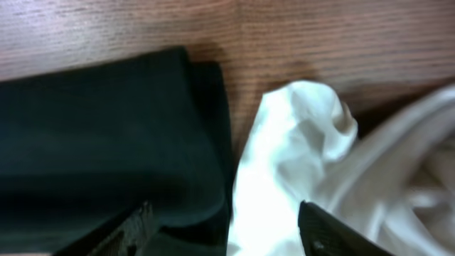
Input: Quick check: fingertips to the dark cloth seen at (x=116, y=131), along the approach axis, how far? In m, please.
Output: 0.043m.
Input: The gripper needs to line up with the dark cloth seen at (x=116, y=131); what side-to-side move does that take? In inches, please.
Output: 2.4in left.
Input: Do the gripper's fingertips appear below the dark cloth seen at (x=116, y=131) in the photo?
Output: Yes.
